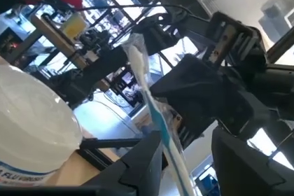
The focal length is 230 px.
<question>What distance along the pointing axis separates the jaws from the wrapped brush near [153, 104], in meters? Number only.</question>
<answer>0.106</answer>
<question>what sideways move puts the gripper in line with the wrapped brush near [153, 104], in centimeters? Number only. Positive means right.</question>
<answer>-2.6</answer>
